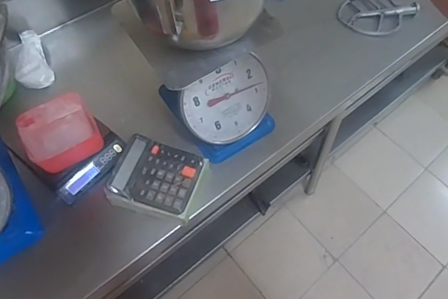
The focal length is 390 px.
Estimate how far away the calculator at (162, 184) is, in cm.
74.5
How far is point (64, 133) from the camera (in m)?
0.734
